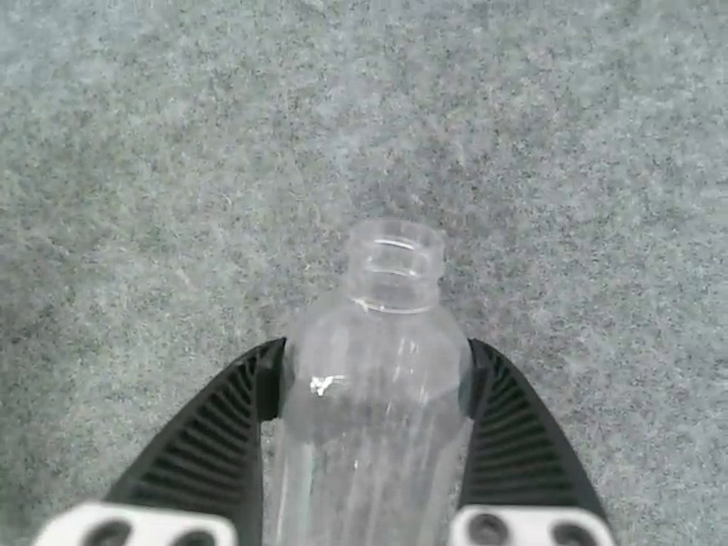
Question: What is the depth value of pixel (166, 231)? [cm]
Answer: 22.0 centimetres

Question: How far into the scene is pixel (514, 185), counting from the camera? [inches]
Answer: 8.7 inches

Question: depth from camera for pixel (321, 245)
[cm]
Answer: 21.8 centimetres

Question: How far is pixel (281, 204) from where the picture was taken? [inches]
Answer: 8.7 inches

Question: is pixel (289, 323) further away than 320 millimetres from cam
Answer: No

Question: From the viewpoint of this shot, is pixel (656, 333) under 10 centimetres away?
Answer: No

